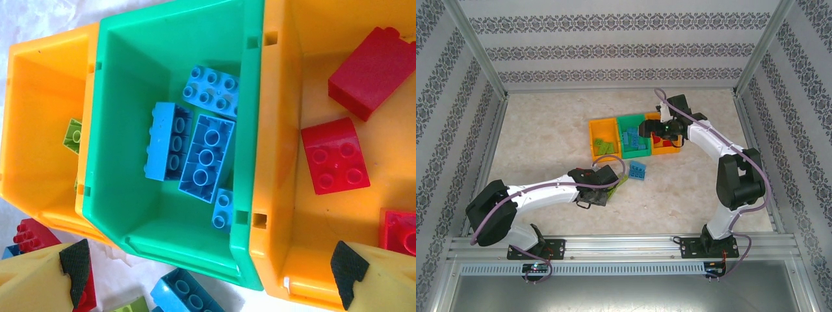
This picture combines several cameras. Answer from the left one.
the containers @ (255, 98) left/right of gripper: Right.
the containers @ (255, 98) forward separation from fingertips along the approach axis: 59mm.
